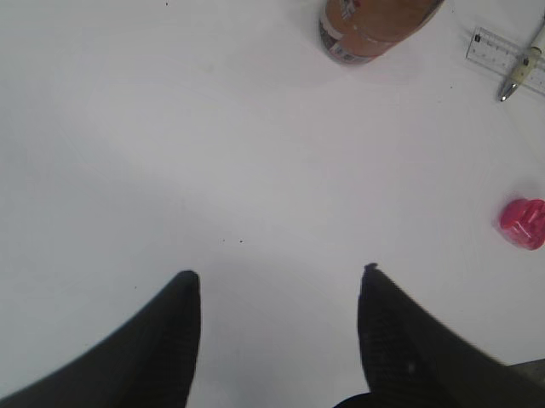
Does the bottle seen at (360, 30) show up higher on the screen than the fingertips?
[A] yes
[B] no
[A] yes
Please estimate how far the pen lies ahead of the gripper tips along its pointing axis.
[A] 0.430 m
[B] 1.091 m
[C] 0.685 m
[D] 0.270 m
[D] 0.270 m
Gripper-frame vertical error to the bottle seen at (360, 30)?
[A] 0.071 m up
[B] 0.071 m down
[A] 0.071 m up
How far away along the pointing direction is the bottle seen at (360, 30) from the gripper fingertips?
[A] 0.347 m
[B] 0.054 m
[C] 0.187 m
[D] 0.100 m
[C] 0.187 m
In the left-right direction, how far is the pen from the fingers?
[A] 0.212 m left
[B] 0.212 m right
[B] 0.212 m right
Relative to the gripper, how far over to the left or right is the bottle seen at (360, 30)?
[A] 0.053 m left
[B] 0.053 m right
[B] 0.053 m right
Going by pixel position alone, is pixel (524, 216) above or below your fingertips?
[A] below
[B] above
[B] above
